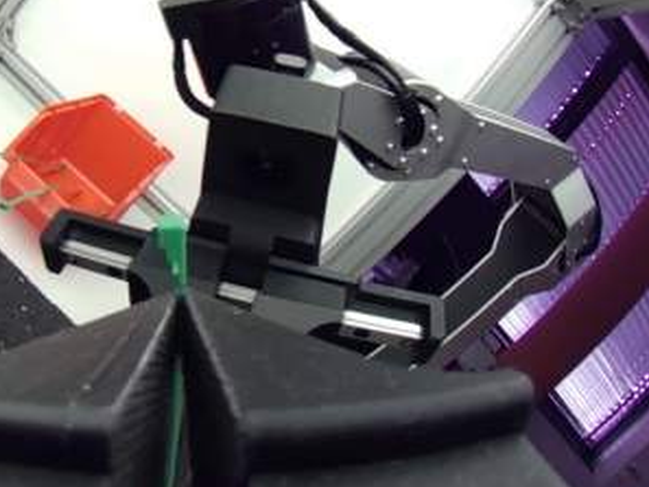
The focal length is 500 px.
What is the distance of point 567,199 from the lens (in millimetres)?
370

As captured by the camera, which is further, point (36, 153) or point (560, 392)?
point (560, 392)

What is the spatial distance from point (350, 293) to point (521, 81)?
69.1 cm

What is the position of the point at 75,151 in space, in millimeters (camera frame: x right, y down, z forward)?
(-361, -131, 648)

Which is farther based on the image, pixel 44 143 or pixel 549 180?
pixel 44 143

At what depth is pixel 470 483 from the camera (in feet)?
0.139

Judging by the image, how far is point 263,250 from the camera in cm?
17.5

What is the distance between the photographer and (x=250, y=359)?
59 millimetres

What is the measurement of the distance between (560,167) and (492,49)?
0.475 metres

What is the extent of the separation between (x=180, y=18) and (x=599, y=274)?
245.5 cm

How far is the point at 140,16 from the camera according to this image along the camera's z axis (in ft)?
2.312

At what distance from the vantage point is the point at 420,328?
0.194 meters

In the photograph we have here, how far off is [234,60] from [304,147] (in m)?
0.068

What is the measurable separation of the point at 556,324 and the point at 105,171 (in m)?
2.172

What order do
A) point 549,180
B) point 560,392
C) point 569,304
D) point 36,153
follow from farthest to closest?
point 560,392 > point 569,304 > point 36,153 > point 549,180

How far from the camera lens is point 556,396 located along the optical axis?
3.072 m

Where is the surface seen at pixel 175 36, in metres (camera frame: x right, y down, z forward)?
(-0.061, -0.089, 0.192)

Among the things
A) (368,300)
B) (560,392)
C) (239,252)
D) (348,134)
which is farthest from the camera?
(560,392)

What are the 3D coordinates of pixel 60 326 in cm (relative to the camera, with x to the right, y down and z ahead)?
(-24.5, 8.7, 42.1)

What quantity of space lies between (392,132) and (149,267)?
0.454ft

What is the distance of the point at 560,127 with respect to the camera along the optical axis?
2496 mm

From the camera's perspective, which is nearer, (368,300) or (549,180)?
(368,300)

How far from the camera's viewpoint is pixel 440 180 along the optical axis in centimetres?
77.4
